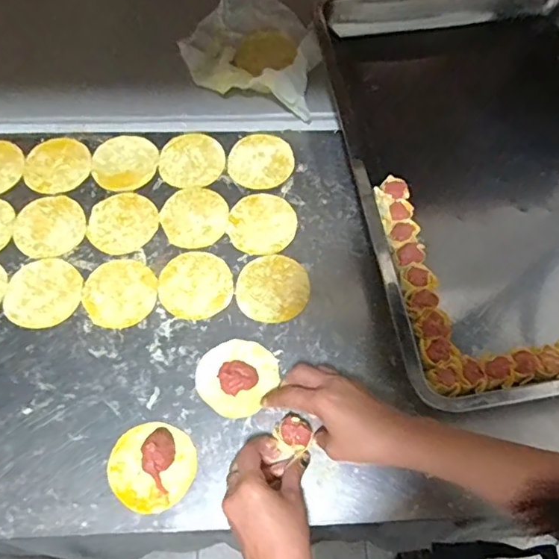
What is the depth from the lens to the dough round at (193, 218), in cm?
62.9
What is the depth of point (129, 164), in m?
0.66
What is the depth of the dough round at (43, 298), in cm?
58.2
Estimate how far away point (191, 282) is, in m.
0.59
